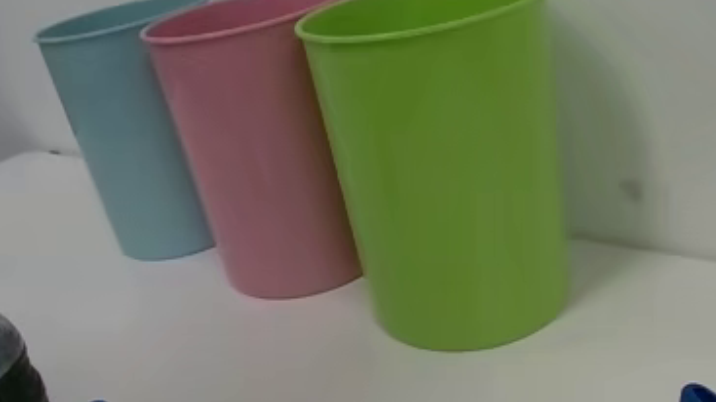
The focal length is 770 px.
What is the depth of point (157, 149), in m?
0.677
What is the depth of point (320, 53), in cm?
45.8
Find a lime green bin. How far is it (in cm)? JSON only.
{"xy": [443, 129], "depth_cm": 44.9}
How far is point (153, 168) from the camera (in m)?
0.684
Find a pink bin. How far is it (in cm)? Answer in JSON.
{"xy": [244, 108], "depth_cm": 54.9}
